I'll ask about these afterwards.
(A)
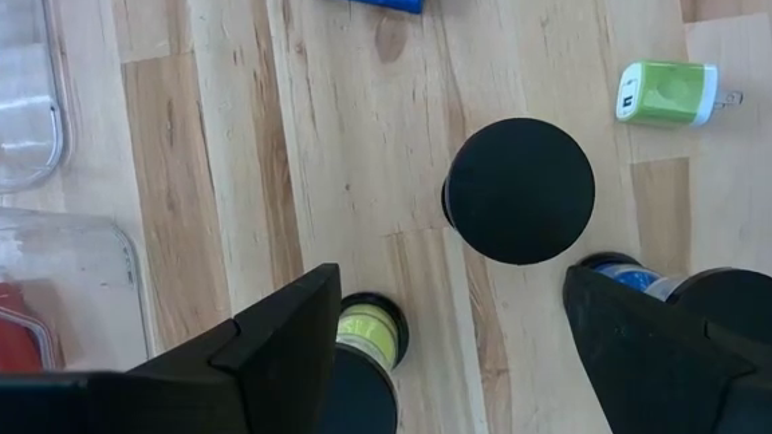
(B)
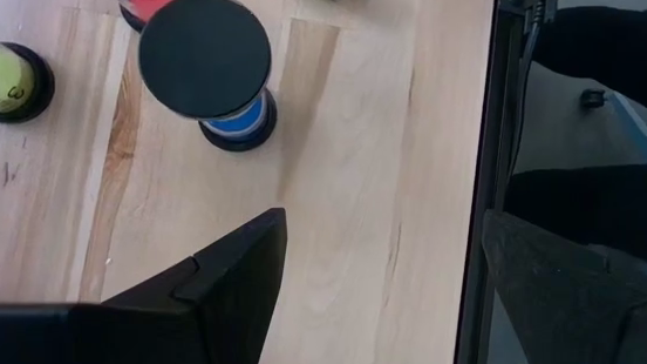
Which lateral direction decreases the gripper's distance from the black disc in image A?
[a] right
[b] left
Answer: a
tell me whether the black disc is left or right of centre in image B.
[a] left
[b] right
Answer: a
